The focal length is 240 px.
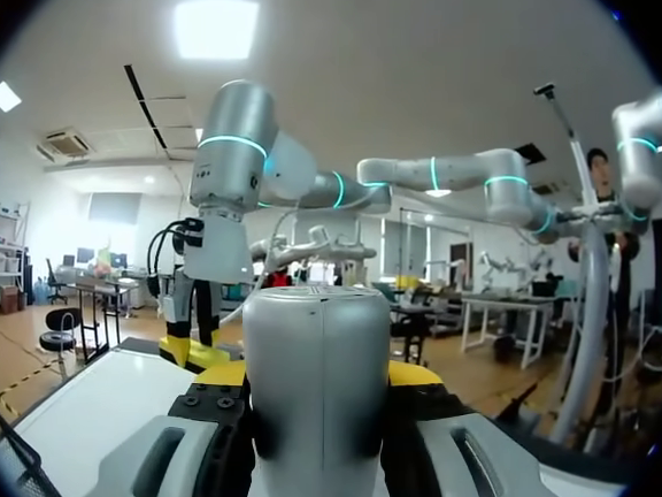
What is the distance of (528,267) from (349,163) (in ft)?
10.250

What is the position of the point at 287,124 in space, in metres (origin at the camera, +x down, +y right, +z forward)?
(-1.449, -0.489, 2.555)

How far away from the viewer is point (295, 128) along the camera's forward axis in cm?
263.1

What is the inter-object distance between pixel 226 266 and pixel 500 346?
3617 mm

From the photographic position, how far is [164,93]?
1.642 metres

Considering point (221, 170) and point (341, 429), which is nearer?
point (341, 429)

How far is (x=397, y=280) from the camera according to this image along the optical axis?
446.7 cm

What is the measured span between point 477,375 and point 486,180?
2308mm

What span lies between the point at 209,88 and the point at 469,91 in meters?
2.434

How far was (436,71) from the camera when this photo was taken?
1512mm

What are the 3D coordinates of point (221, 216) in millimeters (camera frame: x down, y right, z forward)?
(-39, -131, 269)

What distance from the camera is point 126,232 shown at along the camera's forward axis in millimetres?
3505

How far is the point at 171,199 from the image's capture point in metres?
3.960

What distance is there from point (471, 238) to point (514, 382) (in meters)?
3.732

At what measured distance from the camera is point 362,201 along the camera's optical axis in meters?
0.625

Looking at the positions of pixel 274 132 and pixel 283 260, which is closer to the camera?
pixel 274 132

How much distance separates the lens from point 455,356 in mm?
2607

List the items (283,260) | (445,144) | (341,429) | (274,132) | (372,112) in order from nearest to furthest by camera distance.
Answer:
(341,429) < (274,132) < (283,260) < (372,112) < (445,144)

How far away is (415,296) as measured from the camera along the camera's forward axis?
274.1 cm

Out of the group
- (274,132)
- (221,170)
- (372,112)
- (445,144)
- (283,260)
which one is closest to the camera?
(221,170)

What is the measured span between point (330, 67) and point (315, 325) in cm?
220.8

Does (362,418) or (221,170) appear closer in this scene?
(362,418)

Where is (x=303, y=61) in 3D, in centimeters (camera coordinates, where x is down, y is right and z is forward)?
(-154.4, -20.3, 156.3)
